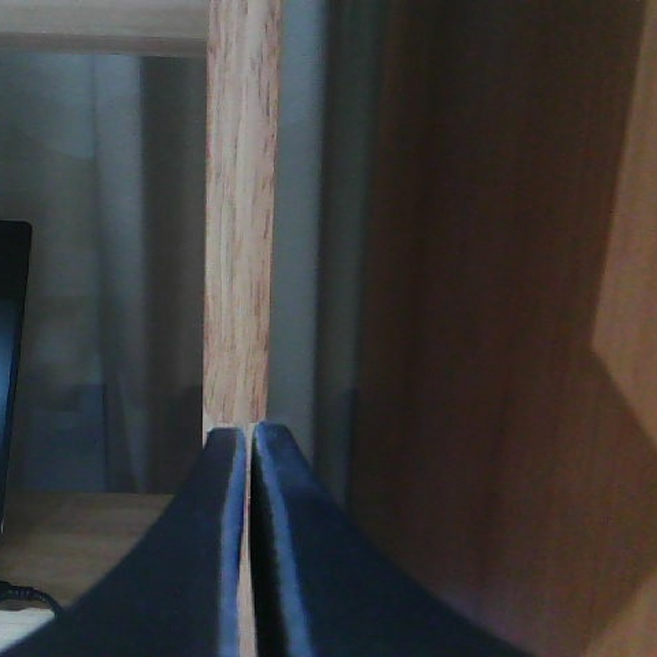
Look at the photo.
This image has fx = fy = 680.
If the hand keeps moving straight where it points, how far until the fingertips are level with the darker oak-grained post?
Along the tool axis, the darker oak-grained post sits beyond the tool tip by 0.078m.
The darker oak-grained post — how much sideways and how much up or down to line up?
The sideways and vertical offset from the gripper's axis to the darker oak-grained post is 0.001m to the left and 0.032m up.
